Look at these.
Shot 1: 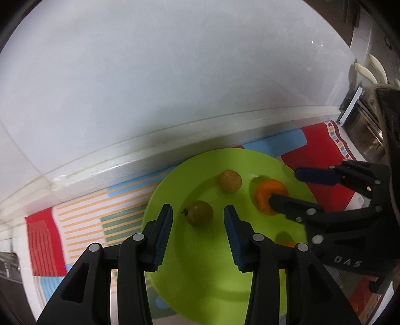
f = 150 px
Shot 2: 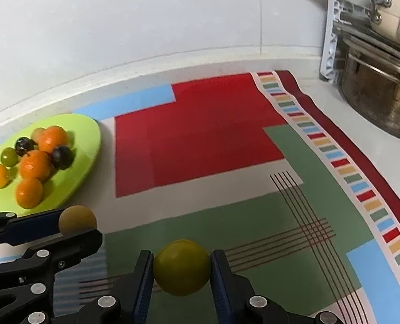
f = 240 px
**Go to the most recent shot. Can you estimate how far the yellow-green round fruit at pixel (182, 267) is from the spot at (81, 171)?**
It comes to 16.5 cm.

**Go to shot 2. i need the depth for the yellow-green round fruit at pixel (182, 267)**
Approximately 9.9 cm.

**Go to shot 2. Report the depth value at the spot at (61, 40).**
That's 25.9 cm.

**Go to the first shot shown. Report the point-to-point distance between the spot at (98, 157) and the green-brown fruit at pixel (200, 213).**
~12.6 cm

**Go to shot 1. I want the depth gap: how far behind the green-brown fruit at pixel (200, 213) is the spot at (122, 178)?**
Around 2.4 cm deeper.

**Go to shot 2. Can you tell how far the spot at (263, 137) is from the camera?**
Around 26.4 cm.

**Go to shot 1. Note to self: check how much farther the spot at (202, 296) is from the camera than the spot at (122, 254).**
By about 4.8 cm.

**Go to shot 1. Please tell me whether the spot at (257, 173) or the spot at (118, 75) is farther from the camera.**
The spot at (257, 173) lies farther out.

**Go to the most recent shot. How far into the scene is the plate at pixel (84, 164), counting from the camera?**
Around 22.3 cm.

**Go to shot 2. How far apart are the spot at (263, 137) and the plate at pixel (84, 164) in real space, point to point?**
That's roughly 19.5 cm.

